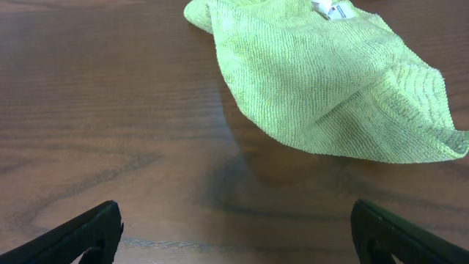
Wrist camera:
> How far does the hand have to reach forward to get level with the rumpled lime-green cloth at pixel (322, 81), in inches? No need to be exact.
3 inches
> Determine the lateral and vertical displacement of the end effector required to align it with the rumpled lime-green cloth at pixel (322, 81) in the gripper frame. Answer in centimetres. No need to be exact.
Right: 6 centimetres; up: 4 centimetres
